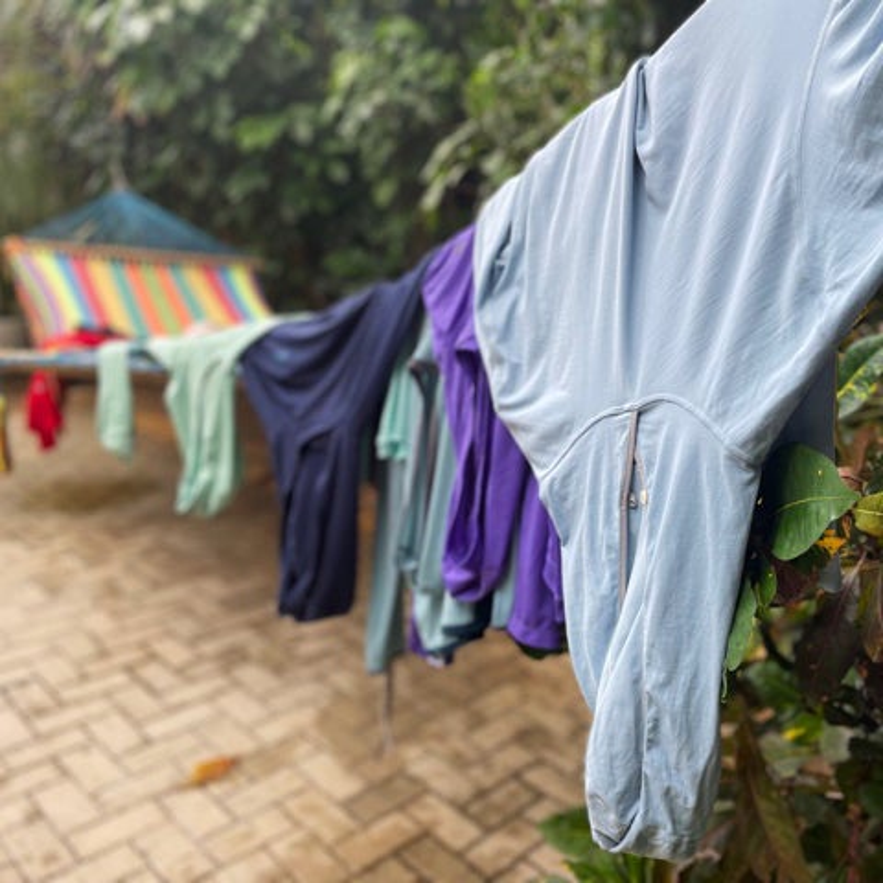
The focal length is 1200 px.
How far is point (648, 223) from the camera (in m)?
1.792
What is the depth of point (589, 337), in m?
1.831
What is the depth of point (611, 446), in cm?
177.8
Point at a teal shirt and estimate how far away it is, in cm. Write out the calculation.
Pixel: (184, 407)
Edges: (166, 337), (212, 514)
Span in pixels = √((212 - 166)² + (514 - 337)²) = 183 px
Physical span ≈ 44.9 cm
Depth = focal length · physical span / span in pixels = 1200 · 44.9 / 183 = 294.4 cm
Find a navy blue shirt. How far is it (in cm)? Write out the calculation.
Pixel: (326, 431)
Edges: (297, 619), (348, 298)
Span in pixels = √((348 - 297)² + (619 - 298)²) = 325 px
Physical span ≈ 69.0 cm
Depth = focal length · physical span / span in pixels = 1200 · 69.0 / 325 = 254.8 cm
